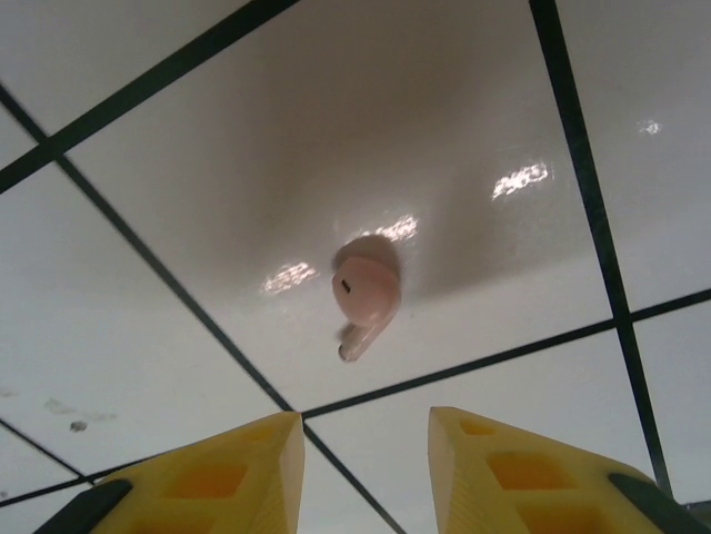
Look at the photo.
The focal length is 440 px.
From this photo, how wide is the small pink earbud? Tell me briefly.
Answer:
For the small pink earbud, the width is 0.5 in.
The small pink earbud at pixel (367, 288) is how far from the white floor tile at pixel (567, 394)? Use a full sentence.
Answer:
distance from the white floor tile at pixel (567, 394) to the small pink earbud at pixel (367, 288) is roughly 2.9 in
What distance separates the small pink earbud from the camera? Use a full sentence.
Answer:
In camera coordinates, the small pink earbud has a depth of 4.0 in.
